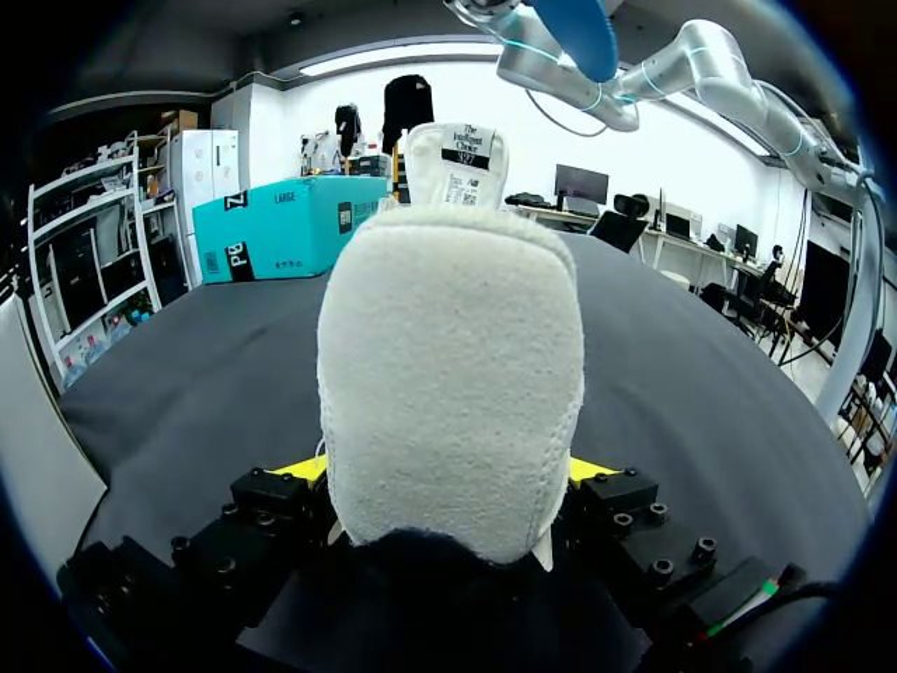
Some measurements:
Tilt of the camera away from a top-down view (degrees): 61
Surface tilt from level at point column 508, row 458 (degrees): 60
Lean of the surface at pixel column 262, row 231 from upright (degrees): 1
